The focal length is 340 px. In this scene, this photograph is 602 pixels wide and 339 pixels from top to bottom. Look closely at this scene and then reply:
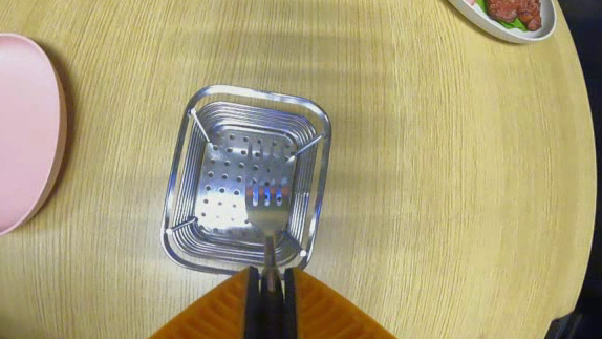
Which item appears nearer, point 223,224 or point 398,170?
point 223,224

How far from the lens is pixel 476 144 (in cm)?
29.3

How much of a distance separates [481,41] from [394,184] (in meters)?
0.199

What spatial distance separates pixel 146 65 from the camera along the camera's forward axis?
0.258 metres

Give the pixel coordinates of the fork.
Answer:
(267,220)

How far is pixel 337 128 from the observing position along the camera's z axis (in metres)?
0.275

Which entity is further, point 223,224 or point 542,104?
point 542,104

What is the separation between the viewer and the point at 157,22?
10.29 inches

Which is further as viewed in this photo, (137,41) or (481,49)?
(481,49)

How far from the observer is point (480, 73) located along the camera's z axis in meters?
0.298

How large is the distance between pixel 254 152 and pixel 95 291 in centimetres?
19.6

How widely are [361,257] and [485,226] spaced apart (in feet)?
0.414

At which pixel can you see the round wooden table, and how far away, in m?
(434, 163), 0.285 m

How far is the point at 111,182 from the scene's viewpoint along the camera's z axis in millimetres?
248

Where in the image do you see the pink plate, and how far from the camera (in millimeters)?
(14, 110), 227 millimeters

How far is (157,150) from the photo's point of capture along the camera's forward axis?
0.256 m

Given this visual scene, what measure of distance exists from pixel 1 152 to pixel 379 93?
0.349 metres

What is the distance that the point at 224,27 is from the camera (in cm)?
26.9

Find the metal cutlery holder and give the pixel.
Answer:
(181, 163)

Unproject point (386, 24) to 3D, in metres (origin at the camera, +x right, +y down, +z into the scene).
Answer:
(0.083, -0.152, 0.287)

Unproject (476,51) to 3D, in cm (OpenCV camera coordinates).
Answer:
(18.2, -13.1, 29.8)
